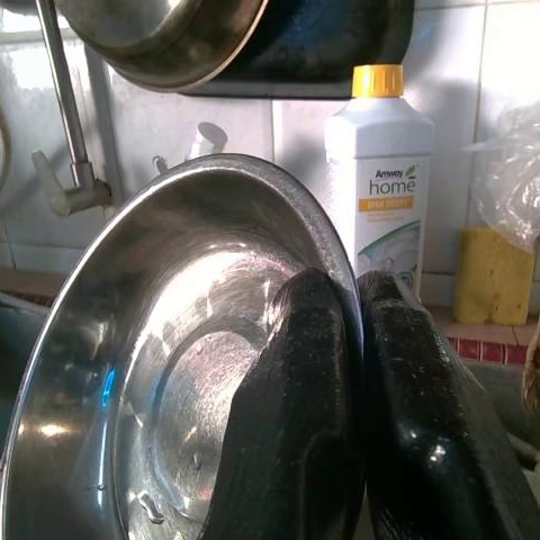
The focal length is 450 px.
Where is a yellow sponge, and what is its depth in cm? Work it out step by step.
Location: (495, 276)
Opposite edges: (458, 274), (532, 280)
Size in the image = √((532 - 458)² + (280 - 274)²) = 74 px
Real size ≈ 6.2 cm
Depth = focal length × real size / size in the image = 450 × 6.2 / 74 = 37.7 cm
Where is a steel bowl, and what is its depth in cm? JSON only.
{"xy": [152, 336], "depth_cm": 18.5}
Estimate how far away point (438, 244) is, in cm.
43.9
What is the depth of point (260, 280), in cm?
15.9
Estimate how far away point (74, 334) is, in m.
0.179
